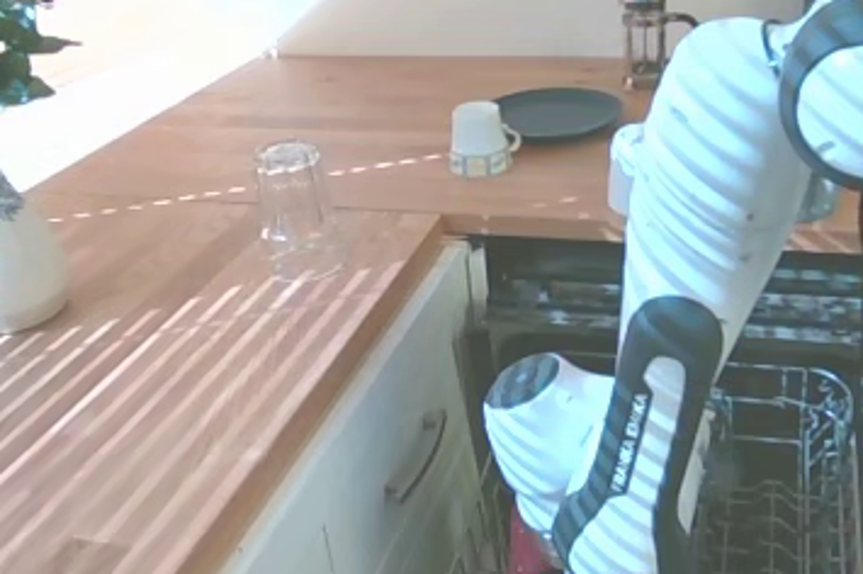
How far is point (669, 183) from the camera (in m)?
0.63
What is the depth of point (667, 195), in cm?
63.2
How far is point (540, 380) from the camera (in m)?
0.77
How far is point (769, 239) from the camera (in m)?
0.63
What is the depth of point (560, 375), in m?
0.77
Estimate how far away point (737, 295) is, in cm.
62.4
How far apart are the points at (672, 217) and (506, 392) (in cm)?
23.4
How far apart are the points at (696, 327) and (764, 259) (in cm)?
6.6
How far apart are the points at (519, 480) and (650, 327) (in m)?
0.23
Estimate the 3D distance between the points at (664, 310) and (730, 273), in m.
0.05
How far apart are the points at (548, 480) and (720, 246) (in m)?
0.27
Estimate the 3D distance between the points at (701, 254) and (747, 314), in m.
0.05
